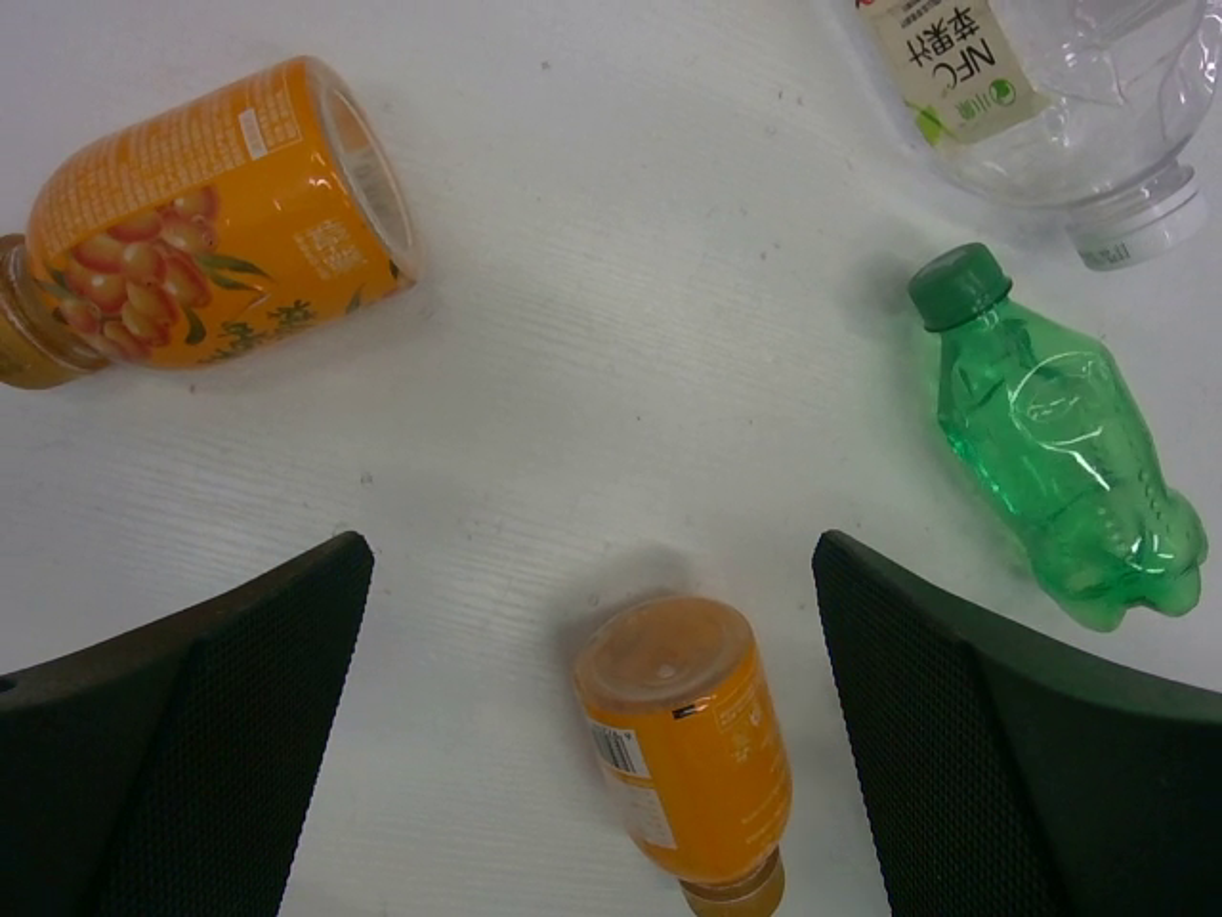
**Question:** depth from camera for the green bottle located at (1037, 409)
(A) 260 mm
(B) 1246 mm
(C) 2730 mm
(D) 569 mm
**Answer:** A

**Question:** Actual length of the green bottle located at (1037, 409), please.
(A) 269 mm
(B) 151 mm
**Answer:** B

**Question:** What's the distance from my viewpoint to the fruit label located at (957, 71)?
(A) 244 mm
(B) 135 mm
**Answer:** A

